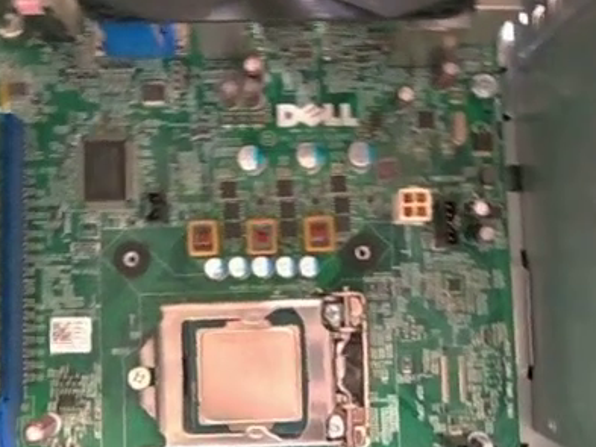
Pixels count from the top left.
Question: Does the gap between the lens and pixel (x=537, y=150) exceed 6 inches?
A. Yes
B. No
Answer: A

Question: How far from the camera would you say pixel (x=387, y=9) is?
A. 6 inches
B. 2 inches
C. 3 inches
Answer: A

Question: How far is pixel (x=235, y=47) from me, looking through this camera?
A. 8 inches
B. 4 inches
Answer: A

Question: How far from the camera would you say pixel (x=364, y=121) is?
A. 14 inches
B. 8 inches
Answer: B

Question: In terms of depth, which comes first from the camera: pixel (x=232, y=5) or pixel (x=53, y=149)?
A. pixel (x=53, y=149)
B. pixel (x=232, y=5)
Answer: B

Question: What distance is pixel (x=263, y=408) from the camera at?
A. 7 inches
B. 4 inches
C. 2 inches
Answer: A

